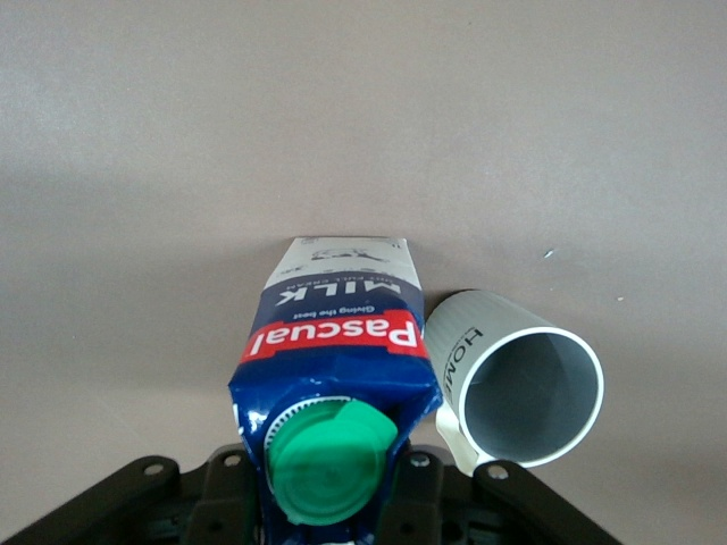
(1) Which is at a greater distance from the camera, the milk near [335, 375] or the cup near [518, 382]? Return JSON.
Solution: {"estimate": "cup"}
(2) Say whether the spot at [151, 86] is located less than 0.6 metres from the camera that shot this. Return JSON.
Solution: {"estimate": true}
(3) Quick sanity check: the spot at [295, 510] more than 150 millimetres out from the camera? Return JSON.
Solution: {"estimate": false}
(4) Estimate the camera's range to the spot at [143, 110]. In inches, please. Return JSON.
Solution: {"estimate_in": 10.5}
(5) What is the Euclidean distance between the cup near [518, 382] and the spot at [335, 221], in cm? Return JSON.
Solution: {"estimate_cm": 16.4}
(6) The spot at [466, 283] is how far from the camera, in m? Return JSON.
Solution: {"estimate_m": 0.318}
